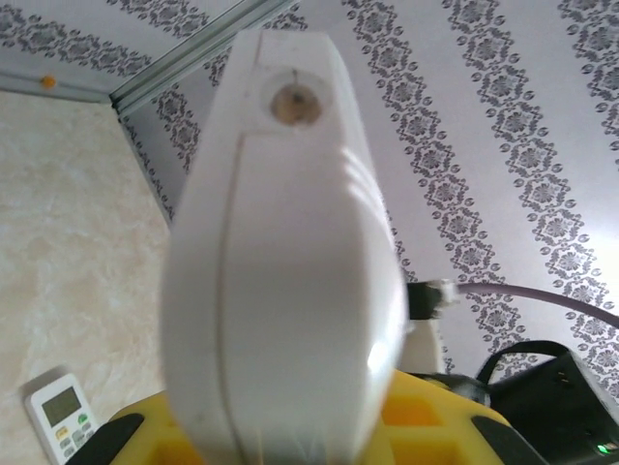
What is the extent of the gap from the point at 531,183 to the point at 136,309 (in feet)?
2.101

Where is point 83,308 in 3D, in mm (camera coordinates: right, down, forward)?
(-288, 95, 496)

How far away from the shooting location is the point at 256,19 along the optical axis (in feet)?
2.143

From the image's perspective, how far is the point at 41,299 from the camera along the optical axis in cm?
45.1

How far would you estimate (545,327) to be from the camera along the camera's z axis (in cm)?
63.1

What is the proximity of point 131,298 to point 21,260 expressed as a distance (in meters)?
0.159

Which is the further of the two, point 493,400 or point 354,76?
point 354,76

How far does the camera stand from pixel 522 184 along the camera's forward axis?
0.596m

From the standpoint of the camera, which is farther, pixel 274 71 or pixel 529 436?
pixel 529 436

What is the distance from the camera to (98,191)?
1.939 ft

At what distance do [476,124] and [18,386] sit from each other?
693 mm

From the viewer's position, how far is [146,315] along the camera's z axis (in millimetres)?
588

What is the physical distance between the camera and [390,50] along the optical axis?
0.610 meters

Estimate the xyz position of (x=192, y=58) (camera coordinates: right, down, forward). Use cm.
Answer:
(-20.2, -32.4, 69.3)

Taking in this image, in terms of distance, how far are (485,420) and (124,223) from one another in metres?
0.642

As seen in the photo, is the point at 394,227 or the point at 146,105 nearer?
the point at 394,227

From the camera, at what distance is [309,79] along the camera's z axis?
61 millimetres
